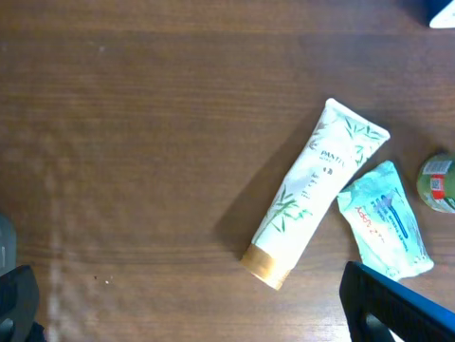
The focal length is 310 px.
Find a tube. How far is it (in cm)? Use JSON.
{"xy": [347, 138], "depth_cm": 33.1}
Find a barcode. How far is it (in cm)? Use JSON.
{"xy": [435, 167], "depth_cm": 32.7}
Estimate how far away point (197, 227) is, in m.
0.352
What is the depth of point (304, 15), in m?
0.361
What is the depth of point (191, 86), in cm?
35.7
